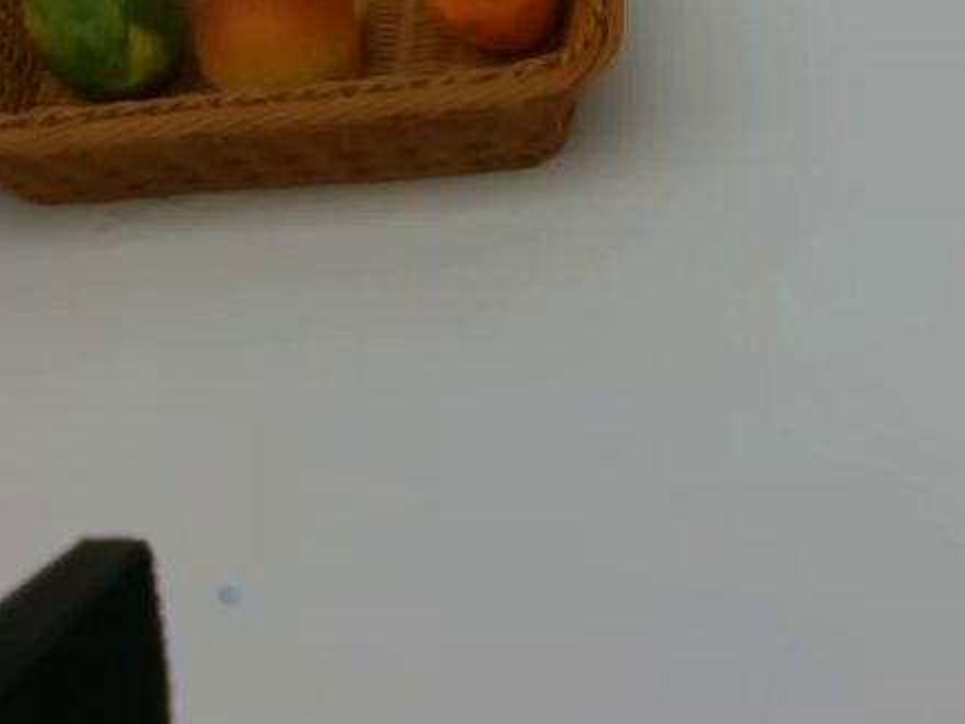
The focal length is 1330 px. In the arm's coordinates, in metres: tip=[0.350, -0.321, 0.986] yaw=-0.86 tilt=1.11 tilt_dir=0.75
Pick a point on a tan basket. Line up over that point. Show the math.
Tan basket: at (253, 138)
Spot straight below the gripper: below the picture
Gap right in the picture ≈ -0.146 m
Gap up in the picture ≈ 0.313 m
Picture right, in the arm's axes = (cos(yaw), sin(yaw)) = (cos(-0.86), sin(-0.86)) = (0.652, -0.758)
Picture up, in the arm's axes = (-sin(yaw), cos(yaw)) = (0.758, 0.652)
Move = gap right * picture right + gap up * picture up = -0.146 * (0.652, -0.758) + 0.313 * (0.758, 0.652) = (0.142, 0.315) m
Target = tip + move = (0.350, -0.321) + (0.142, 0.315) = (0.492, -0.006) m
Distance to move = sqrt(0.142^2 + 0.315^2) = 0.346 m
Lined up before moving (within 0.02 m)? 0.346 >= 0.02, so no
